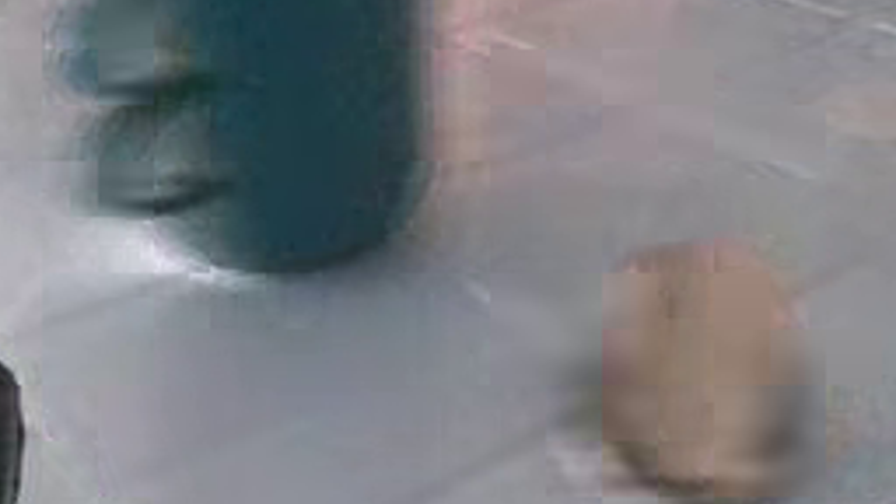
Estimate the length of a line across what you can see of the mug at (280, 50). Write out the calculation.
Actual size: about 8.0 cm
Edge pixels: (57, 54), (425, 48)
Size in the image = sqrt((425 - 57)^2 + (54 - 48)^2) = 368 px
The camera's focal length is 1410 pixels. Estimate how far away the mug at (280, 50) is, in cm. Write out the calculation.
Depth = focal length * actual size / size in the image = 1410 * 8.0 / 368 = 30.7 cm
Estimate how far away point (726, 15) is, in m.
0.486
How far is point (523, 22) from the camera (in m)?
0.497
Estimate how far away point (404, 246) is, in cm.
33.5
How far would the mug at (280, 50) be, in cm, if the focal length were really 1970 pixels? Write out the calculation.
Depth = focal length * actual size / size in the image = 1970 * 8.0 / 368 = 42.8 cm
